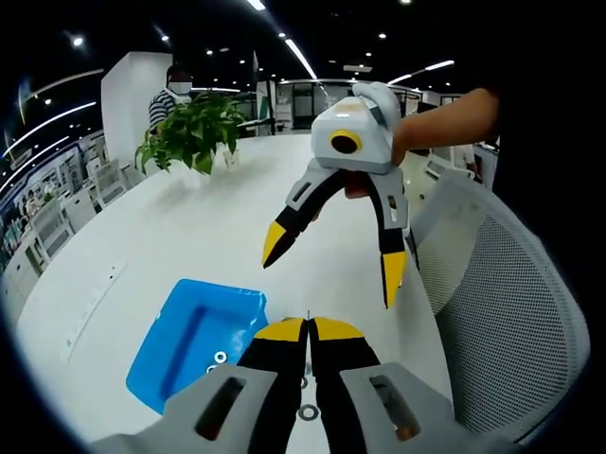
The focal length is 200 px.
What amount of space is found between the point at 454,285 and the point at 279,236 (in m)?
0.265

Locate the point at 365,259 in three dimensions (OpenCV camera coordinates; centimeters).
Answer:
(9.6, 5.2, 32.0)

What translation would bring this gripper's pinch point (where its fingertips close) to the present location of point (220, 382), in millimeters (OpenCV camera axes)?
(-31, -9, -71)

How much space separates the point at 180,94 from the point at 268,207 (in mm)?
1419

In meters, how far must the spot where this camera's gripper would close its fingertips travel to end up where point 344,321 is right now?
0.133

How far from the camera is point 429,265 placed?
30.1 centimetres

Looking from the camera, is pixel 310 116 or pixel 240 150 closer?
pixel 240 150

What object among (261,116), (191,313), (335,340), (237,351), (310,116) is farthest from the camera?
(310,116)

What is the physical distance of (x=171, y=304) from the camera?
0.188 meters

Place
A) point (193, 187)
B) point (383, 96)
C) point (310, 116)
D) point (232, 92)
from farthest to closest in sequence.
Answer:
point (310, 116) → point (232, 92) → point (193, 187) → point (383, 96)

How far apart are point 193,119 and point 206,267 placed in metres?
0.441

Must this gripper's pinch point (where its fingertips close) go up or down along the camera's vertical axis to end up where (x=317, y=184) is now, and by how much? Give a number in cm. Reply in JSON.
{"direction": "up", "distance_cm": 10.4}

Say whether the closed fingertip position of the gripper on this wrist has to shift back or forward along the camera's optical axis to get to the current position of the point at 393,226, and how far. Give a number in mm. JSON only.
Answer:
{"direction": "forward", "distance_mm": 52}

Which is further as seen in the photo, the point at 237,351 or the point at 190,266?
the point at 190,266

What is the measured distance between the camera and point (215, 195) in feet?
1.842

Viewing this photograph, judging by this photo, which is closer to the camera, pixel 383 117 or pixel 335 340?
pixel 335 340

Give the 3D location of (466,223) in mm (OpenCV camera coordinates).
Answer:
(256, -7, 250)

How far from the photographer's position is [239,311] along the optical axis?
22.2 cm

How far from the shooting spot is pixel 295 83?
200.43 inches

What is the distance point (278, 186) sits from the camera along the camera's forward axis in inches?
23.27

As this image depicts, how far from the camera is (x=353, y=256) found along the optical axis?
0.327 meters

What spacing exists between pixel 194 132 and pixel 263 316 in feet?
1.668

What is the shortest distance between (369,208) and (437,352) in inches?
13.98

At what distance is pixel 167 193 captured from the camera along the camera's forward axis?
0.619 m

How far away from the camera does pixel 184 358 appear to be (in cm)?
16.8

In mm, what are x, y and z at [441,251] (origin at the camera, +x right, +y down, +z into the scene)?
(230, 40, 288)

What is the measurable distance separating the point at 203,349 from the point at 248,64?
5.466 metres
